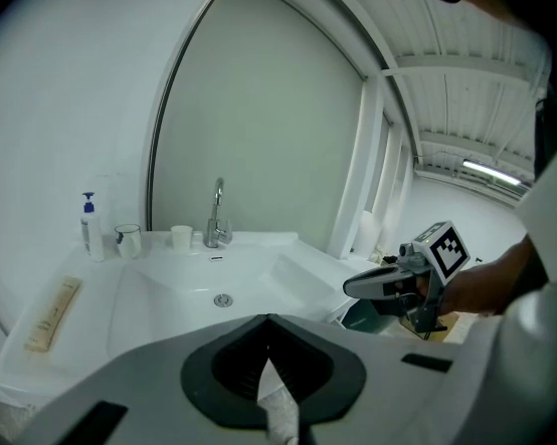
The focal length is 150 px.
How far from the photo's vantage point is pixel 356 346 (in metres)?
0.056

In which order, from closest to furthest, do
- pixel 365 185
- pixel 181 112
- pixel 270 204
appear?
pixel 181 112
pixel 270 204
pixel 365 185

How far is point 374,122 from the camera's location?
1289 mm

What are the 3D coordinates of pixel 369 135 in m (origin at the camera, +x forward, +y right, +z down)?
(1.334, 0.920, -0.889)

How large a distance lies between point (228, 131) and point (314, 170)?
0.692 metres

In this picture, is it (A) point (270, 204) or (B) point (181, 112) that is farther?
(A) point (270, 204)

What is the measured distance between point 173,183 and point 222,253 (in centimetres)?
39.4

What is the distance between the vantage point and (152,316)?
11.16 inches

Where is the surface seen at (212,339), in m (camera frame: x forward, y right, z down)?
(0.059, -0.033, 0.059)

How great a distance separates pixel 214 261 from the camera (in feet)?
1.674

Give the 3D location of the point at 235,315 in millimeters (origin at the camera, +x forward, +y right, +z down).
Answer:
(423, -135, 302)

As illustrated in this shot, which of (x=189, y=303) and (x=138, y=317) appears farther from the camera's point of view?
(x=189, y=303)

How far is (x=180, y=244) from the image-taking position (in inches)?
17.54

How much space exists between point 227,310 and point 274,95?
1101 mm

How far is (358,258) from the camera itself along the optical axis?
6.399ft

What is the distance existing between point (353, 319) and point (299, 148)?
1285mm

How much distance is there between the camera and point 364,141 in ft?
4.501

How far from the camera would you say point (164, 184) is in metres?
0.555

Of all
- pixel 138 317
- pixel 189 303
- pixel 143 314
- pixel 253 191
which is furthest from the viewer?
pixel 253 191

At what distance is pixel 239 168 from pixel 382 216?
2.215 metres

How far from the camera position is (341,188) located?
146.3cm

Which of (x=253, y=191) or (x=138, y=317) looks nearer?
(x=138, y=317)

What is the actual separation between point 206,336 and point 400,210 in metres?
3.671
